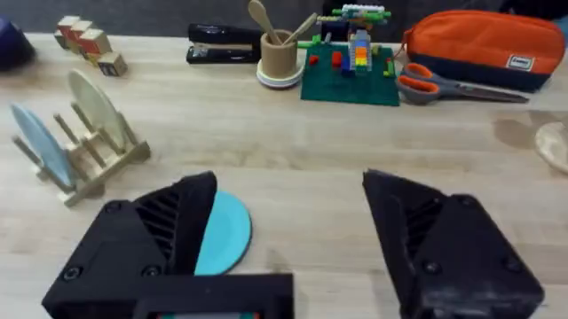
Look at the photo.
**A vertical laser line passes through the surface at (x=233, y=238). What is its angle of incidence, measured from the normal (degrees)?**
6 degrees

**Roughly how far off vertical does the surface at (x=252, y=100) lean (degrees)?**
90 degrees

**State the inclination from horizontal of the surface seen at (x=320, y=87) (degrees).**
2 degrees

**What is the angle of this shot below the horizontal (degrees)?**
53 degrees

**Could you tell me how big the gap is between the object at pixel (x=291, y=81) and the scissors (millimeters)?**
151 mm

